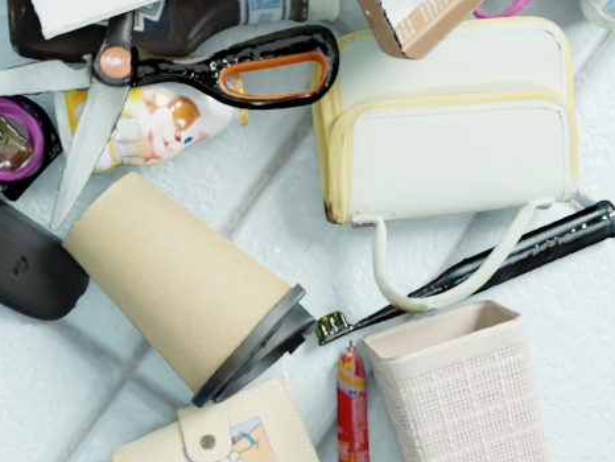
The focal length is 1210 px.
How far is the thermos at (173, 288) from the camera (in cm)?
71.6
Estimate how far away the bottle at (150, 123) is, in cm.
72.2
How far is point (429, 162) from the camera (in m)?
0.726
